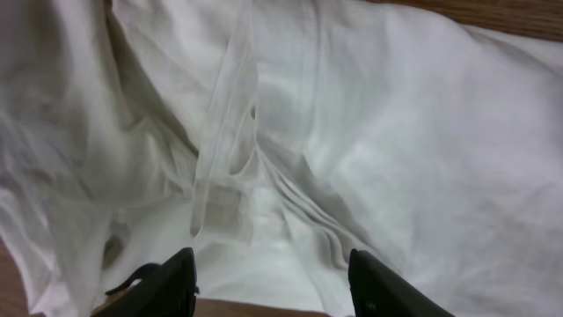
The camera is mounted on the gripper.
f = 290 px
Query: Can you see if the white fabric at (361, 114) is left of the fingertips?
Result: No
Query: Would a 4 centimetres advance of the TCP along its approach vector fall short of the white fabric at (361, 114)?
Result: Yes
